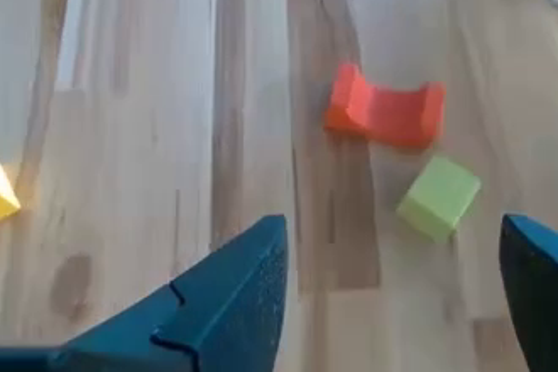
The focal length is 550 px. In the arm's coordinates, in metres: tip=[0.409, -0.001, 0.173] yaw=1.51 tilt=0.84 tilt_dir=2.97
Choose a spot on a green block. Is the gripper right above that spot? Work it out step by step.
Green block: pixel (437, 200)
Going straight down, the gripper lands at: (325, 348)
Gap right in the image ≈ 0.053 m
Gap up in the image ≈ 0.068 m
Image right, in the arm's axes = (cos(yaw), sin(yaw)) = (cos(1.51), sin(1.51)) = (0.061, 0.998)
Image up, in the arm's axes = (-sin(yaw), cos(yaw)) = (-0.998, 0.061)
Move = gap right * image right + gap up * image up = 0.053 * (0.061, 0.998) + 0.068 * (-0.998, 0.061) = (-0.065, 0.057) m
Target = tip + move = (0.409, -0.001) + (-0.065, 0.057) = (0.344, 0.056) m
Distance to move = sqrt((-0.065)^2 + 0.057^2) = 0.086 m
Lined up (within 0.02 m)? 0.086 >= 0.02, so no
